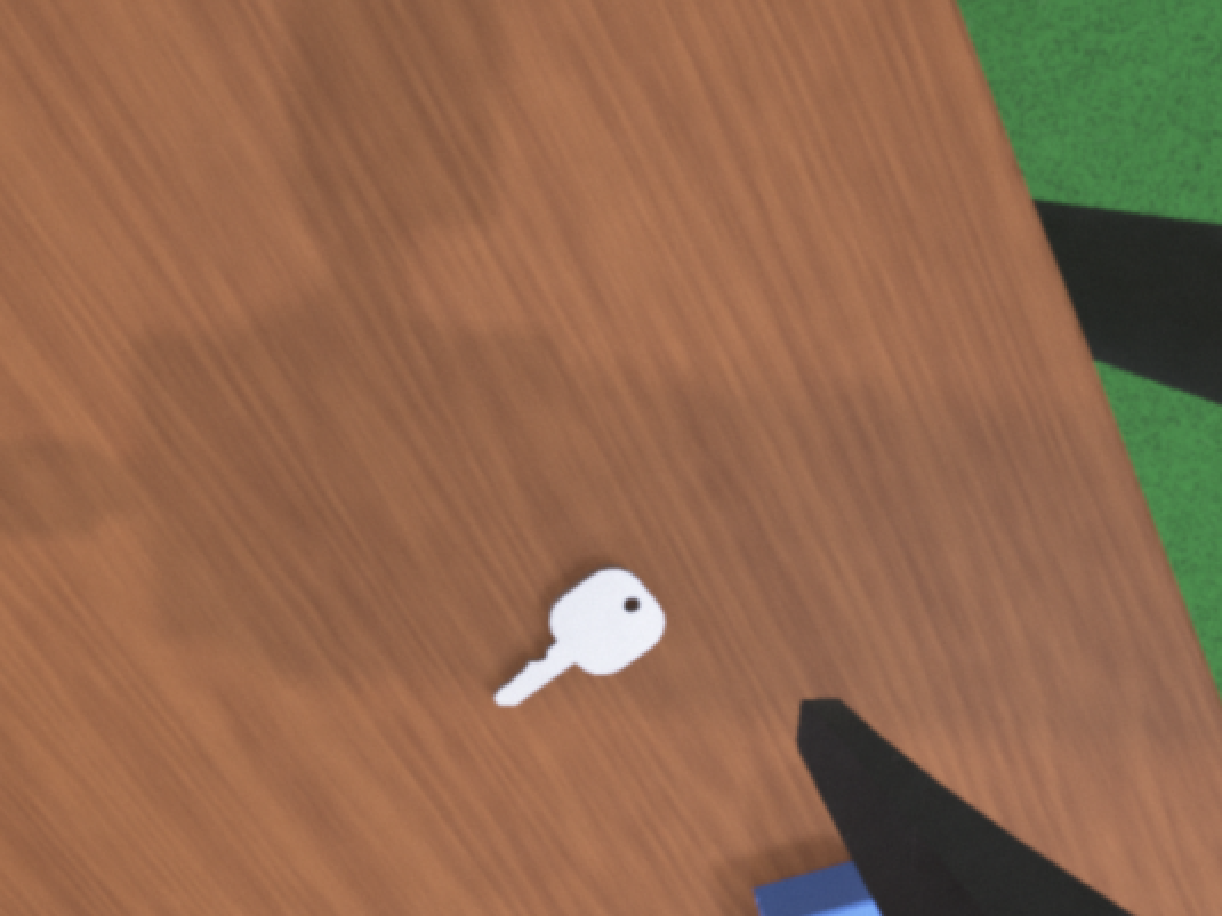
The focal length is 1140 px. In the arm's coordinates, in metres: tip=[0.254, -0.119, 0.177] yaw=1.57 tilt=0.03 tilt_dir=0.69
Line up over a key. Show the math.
Key: at (592, 629)
Going straight down, the gripper lands at: (377, 443)
Offset right in the picture ≈ 0.047 m
Offset up in the picture ≈ -0.043 m
Picture right, in the arm's axes = (cos(yaw), sin(yaw)) = (cos(1.57), sin(1.57)) = (0.001, 1.000)
Picture up, in the arm's axes = (-sin(yaw), cos(yaw)) = (-1.000, 0.001)
Move = offset right × picture right + offset up × picture up = 0.047 × (0.001, 1.000) + (-0.043) × (-1.000, 0.001) = (0.043, 0.047) m
New position = tip + move = (0.254, -0.119) + (0.043, 0.047) = (0.297, -0.072) m
Distance to move = √(0.043² + 0.047²) = 0.064 m
Already lined up (within 0.02 m)? 0.064 ≥ 0.02, so no
